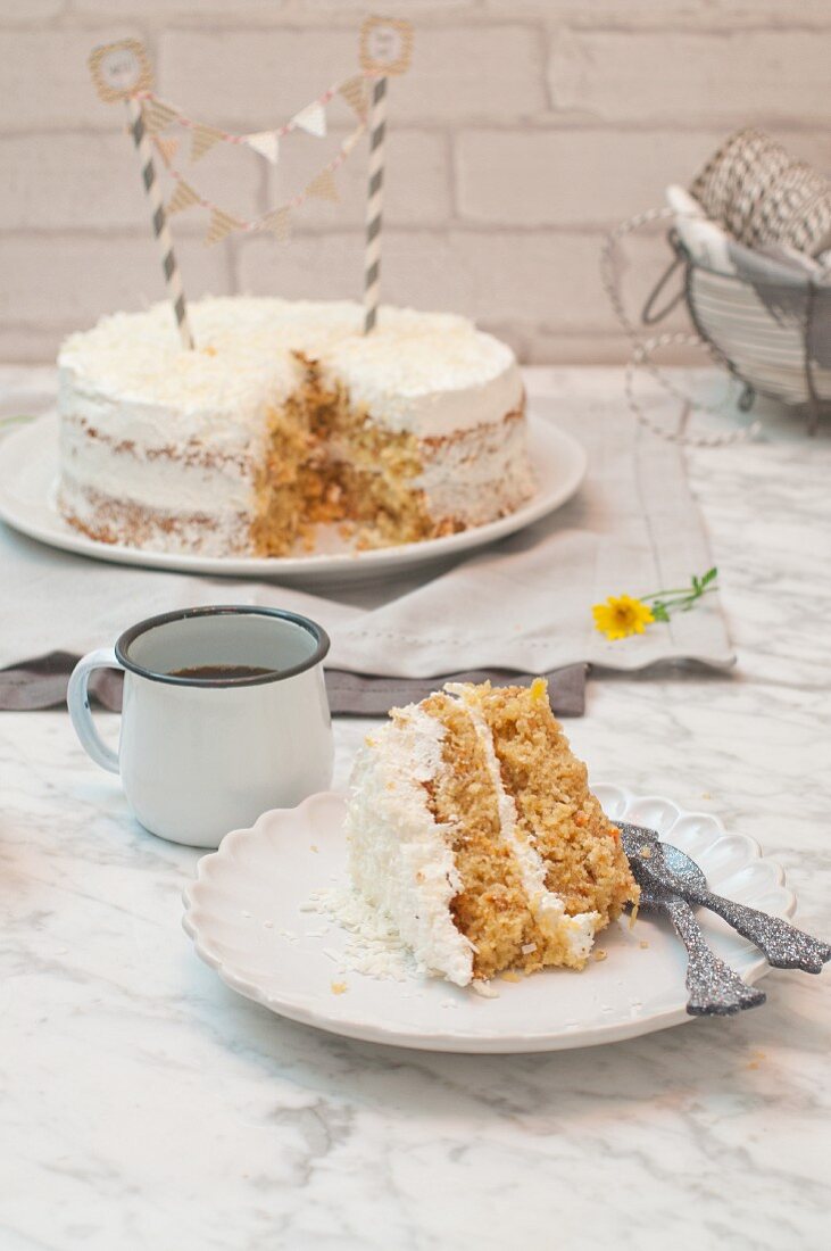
Input: The bunting cake topper at x=201, y=138 is less than 50 centimeters from camera, true? Answer yes or no.
Output: No.
Input: what depth is the white scalloped plate at x=439, y=1011 at
Output: The white scalloped plate at x=439, y=1011 sits about 72.2 centimeters away.
Input: dist the striped paper straw at x=374, y=210 to the slice of cake at x=483, y=836?
Output: It comes to 57.5 centimeters.
Input: Depth-wise, the slice of cake or the striped paper straw at x=374, y=210: which comes first?
Output: It's the slice of cake.
Input: Estimate the distance between the camera and the surface at x=567, y=859.
Output: Estimated at 76.5 centimeters.
